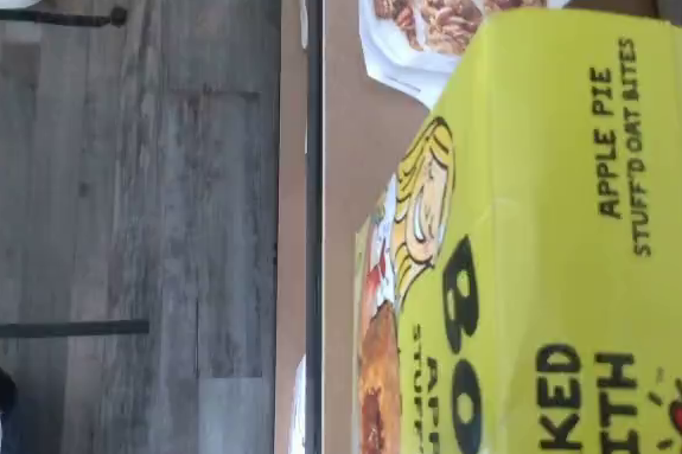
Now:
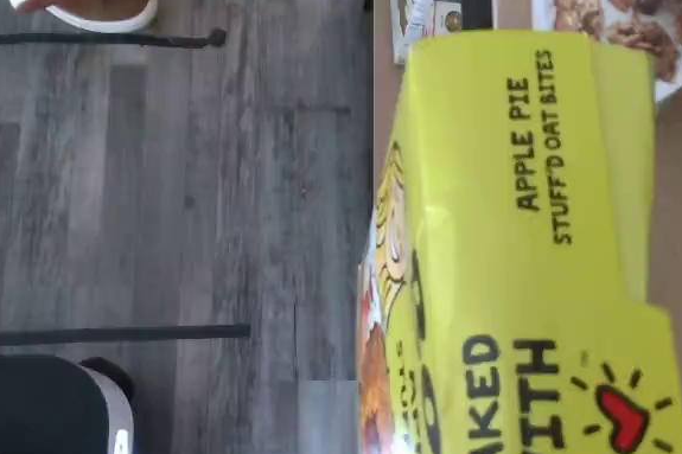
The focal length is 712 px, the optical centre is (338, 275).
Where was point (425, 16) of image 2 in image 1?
out of view
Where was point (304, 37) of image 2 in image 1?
[211, 18]
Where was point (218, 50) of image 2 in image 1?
[119, 29]
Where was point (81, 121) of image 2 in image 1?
out of view
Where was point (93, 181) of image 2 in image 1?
out of view
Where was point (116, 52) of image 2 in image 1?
[8, 30]
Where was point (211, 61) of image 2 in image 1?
[111, 40]
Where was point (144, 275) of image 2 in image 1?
[33, 267]
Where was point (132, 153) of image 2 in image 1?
[22, 137]
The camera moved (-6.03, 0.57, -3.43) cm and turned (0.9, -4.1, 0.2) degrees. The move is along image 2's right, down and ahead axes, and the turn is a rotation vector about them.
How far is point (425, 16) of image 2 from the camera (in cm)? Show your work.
Match in image 1: out of view, so can't triangulate
Estimated depth ≈ 89.2 cm
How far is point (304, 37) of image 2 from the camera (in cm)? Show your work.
Match in image 1: (211, 18)
Lens distortion: small
Corrected for the turn = (211, 18) rotated by (-0.9, 4.1, -0.2) degrees = (263, 33)
Parallax in x = 263 − 304 = -41 px
Pixels from centre = 263 − 338 = -75 px
Depth = (focal length × move right − pixels from centre × move ahead) / parallax = (712 × (-6.03) − (-75) × (-3.43)) / (-41) = (-4293.36 − 257.25) / (-41) = -4550.61 / (-41) = 111.0 cm
